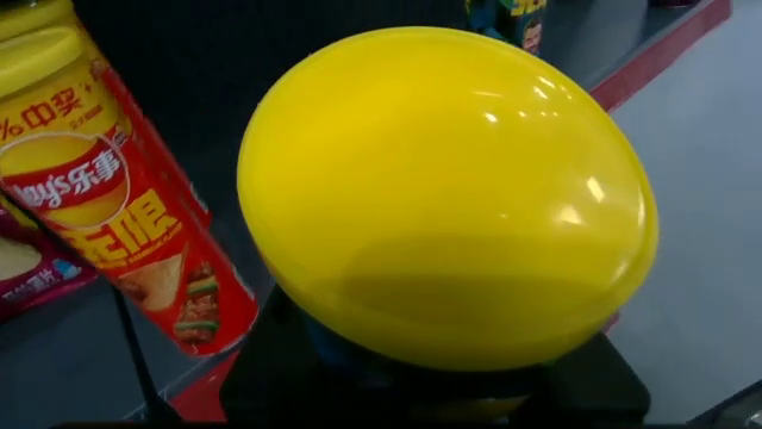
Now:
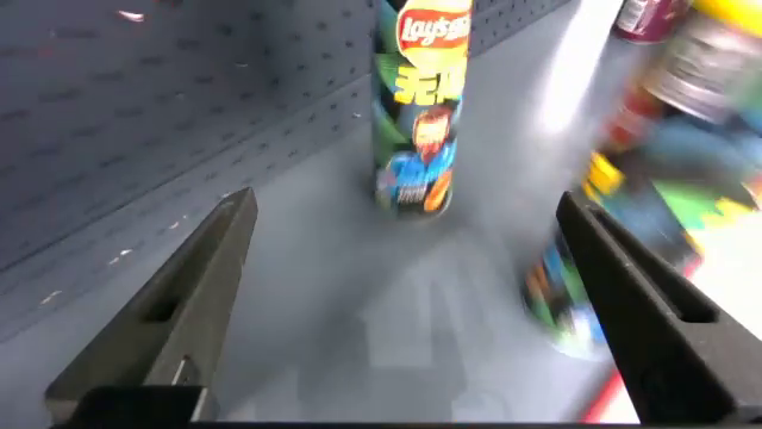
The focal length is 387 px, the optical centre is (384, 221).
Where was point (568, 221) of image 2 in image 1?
on the gripper
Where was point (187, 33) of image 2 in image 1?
out of view
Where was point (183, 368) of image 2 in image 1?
on the gripper
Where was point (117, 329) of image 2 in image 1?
on the gripper
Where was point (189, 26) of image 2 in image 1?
out of view
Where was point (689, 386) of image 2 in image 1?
on the gripper
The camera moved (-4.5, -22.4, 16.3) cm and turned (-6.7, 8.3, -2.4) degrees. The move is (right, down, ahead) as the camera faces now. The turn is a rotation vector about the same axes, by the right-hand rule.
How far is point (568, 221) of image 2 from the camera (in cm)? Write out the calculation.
Same point in image 1: it moves with the camera, so can't triangulate
Estimated depth ~ 12.2 cm
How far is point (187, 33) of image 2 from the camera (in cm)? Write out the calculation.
Same point in image 1: out of view, so can't triangulate
Estimated depth ~ 25.1 cm
